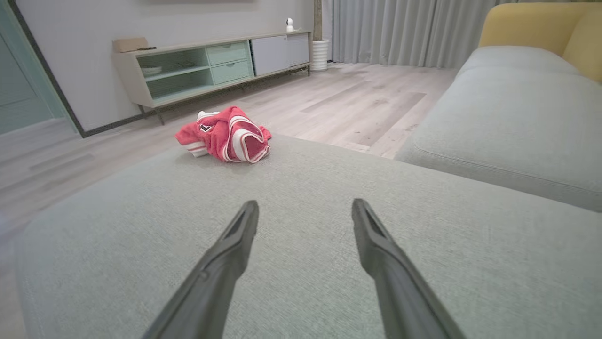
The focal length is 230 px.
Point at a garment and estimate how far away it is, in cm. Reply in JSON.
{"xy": [226, 134], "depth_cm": 40.4}
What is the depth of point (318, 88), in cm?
241.9
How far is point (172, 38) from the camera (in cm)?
192.4
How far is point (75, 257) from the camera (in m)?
0.276
